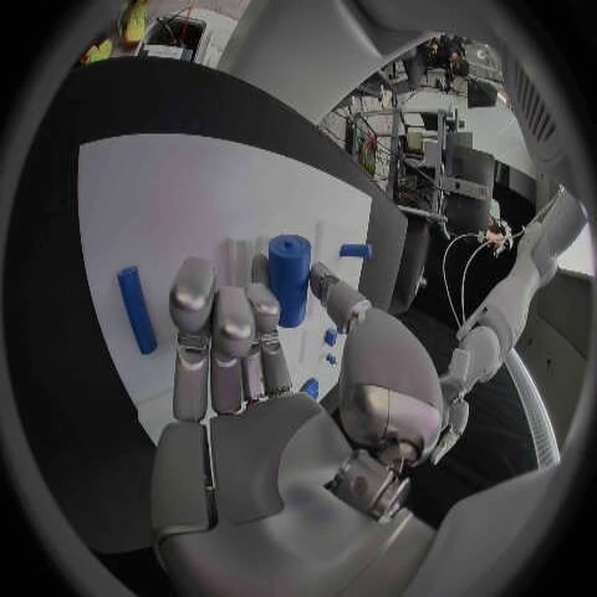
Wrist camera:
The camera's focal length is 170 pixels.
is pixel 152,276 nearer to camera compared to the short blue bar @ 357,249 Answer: Yep.
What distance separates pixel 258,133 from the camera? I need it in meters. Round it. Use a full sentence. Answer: Pixel 258,133 sits 0.12 meters from the camera.
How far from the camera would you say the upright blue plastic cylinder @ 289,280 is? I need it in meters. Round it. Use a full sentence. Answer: Seen from the camera, the upright blue plastic cylinder @ 289,280 lies at a depth of 0.12 meters.
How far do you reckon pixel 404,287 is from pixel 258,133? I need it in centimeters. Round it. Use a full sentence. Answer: Going straight from pixel 404,287 to pixel 258,133 covers 154 centimeters.
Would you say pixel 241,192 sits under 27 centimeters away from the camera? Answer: Yep.
